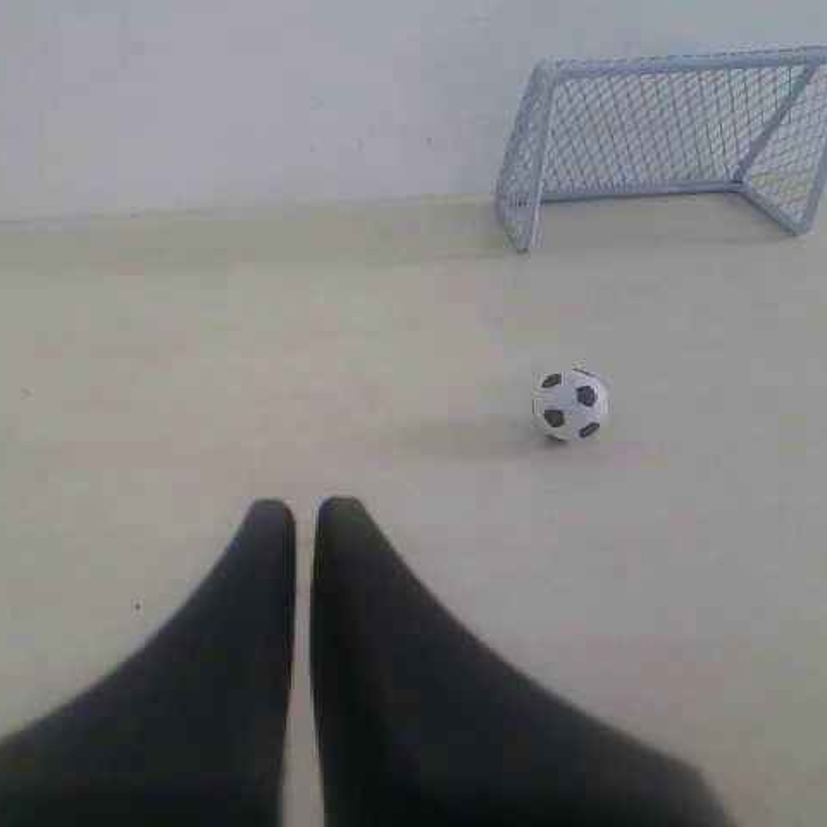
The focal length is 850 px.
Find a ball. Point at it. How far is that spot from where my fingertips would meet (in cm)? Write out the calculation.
Where the fingertips would meet: pixel (318, 601), depth ≈ 12.0 cm
Ball: pixel (567, 402), depth ≈ 39.9 cm
Forward = object depth − fingertip depth = 39.9 − 12.0 = 27.9 cm
Right of the fingertips ≈ 12.1 cm
Down from the fingertips ≈ -1.9 cm
Total distance = √(forward² + right² + down²) = √(27.9² + 12.1² + (-1.9)²) = 30.5 cm
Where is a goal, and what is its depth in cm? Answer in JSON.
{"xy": [677, 140], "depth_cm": 65.4}
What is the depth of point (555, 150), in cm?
65.4
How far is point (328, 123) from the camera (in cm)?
64.8
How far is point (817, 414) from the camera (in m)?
0.431
